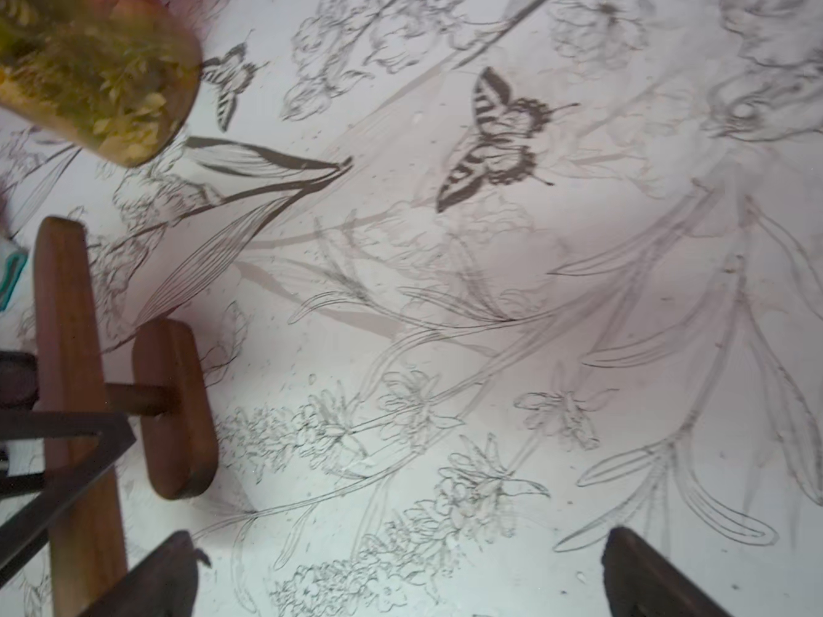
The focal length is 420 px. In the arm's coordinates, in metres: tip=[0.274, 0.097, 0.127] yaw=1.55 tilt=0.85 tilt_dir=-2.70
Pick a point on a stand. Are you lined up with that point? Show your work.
Stand: pixel (74, 398)
Where the gripper would land if lowered straight down: (516, 499)
Offset right in the picture ≈ -0.219 m
Offset up in the picture ≈ 0.044 m
Picture right, in the arm's axes = (cos(yaw), sin(yaw)) = (cos(1.55), sin(1.55)) = (0.021, 1.000)
Picture up, in the arm's axes = (-sin(yaw), cos(yaw)) = (-1.000, 0.021)
Move = offset right × picture right + offset up × picture up = -0.219 × (0.021, 1.000) + 0.044 × (-1.000, 0.021) = (-0.049, -0.218) m
New position = tip + move = (0.274, 0.097) + (-0.049, -0.218) = (0.225, -0.121) m
Length of the move = √((-0.049)² + (-0.218)²) = 0.223 m
Lined up (within 0.02 m)? 0.223 ≥ 0.02, so no
